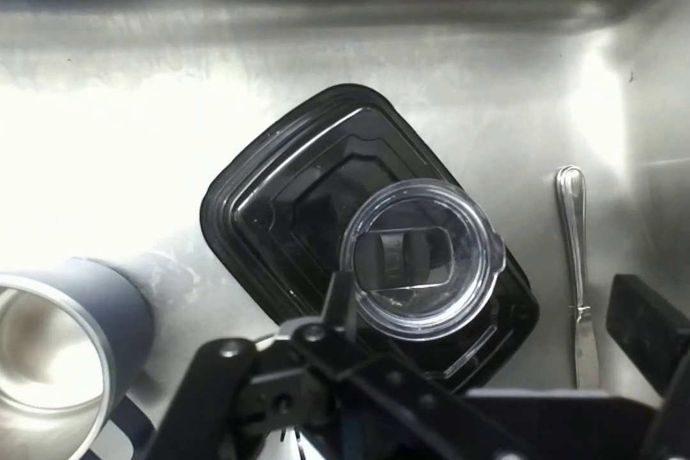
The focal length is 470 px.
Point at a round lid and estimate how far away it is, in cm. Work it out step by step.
Position in the image: (422, 253)
Opposite edges: (377, 192), (463, 325)
Apparent span = sqrt((463 - 377)**2 + (325 - 192)**2) = 158 px
Actual span ~ 9.0 cm
Distance from the camera = focal length * actual span / apparent span = 470 * 9.0 / 158 = 26.8 cm
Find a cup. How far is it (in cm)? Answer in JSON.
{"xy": [62, 353], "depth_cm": 27.2}
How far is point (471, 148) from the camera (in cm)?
33.6
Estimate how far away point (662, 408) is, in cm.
8.0
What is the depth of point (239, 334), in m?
0.301
